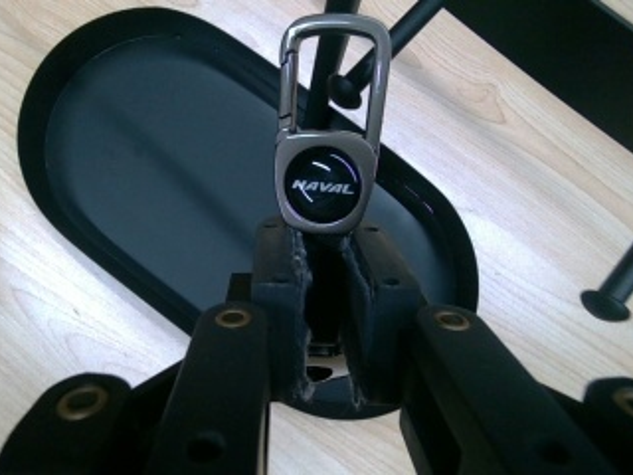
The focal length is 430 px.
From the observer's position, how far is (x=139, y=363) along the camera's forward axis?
260mm

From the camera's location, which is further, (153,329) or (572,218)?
(572,218)

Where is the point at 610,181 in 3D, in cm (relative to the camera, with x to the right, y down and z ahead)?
(19.6, -3.8, 30.3)

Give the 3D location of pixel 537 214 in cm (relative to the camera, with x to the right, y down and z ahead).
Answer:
(14.5, -1.5, 29.6)

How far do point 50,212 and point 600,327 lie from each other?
354 mm

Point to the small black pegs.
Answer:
[343, 94]

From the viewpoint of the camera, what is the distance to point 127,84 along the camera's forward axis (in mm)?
270

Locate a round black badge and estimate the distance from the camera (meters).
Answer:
[323,149], 0.077 meters

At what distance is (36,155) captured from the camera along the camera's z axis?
10.08 inches

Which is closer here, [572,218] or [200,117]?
[200,117]

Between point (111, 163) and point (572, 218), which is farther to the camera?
point (572, 218)

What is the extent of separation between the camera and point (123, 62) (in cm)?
27.0

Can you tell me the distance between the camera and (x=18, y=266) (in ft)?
0.842

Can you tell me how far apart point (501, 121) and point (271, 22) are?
16.8 cm

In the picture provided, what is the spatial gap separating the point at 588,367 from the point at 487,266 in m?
0.091

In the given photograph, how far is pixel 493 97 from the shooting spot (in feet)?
0.983

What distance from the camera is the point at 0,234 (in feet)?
0.843

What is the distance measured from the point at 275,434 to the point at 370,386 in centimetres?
21.3

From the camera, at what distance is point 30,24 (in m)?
0.268
